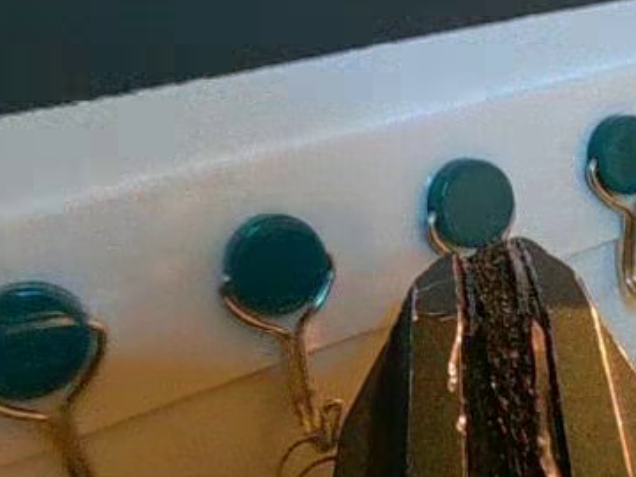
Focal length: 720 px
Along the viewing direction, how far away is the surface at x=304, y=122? About 133 mm
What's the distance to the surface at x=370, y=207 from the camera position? About 138 mm
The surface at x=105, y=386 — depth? About 125 mm
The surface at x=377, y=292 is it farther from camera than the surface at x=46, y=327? Yes
